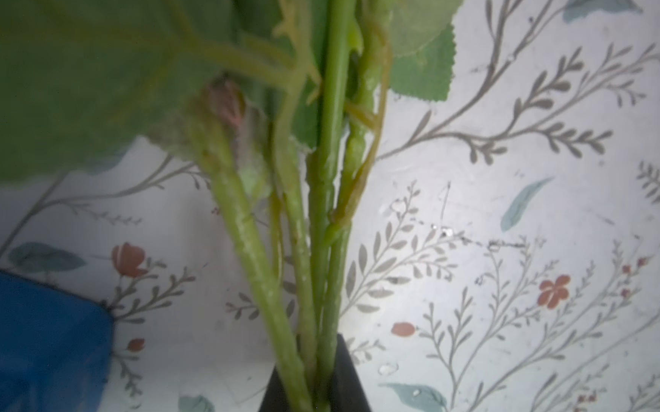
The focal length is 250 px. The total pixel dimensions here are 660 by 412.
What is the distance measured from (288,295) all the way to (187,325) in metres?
0.04

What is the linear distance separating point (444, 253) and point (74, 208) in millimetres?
131

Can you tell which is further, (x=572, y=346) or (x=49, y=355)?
(x=572, y=346)

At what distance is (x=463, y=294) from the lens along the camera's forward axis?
0.10 m

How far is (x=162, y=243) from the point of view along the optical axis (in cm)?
8.6

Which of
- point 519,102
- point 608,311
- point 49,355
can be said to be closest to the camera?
point 49,355

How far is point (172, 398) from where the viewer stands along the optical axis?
9.8 cm

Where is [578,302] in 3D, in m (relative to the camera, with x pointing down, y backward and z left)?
(0.038, -0.112, -0.104)

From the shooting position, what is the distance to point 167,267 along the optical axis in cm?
8.8

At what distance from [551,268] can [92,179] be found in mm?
173

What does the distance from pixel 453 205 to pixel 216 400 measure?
117mm

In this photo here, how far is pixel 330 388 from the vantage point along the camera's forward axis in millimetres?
74

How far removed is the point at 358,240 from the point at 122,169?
8.3 cm

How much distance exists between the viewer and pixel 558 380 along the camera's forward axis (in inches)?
4.68

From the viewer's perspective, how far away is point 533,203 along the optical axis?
0.10 metres

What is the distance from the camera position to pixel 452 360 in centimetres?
11.0

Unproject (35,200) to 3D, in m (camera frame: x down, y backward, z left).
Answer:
(-0.002, -0.079, 0.097)

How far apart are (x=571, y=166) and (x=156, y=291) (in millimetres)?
159

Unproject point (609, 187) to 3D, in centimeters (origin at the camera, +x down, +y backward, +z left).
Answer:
(-0.7, -10.3, -10.8)

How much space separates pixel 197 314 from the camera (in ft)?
0.30

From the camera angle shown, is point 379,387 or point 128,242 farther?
point 379,387

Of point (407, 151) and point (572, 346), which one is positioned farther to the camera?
point (572, 346)

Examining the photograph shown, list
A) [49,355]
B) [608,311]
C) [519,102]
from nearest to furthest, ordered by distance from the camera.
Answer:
1. [49,355]
2. [519,102]
3. [608,311]
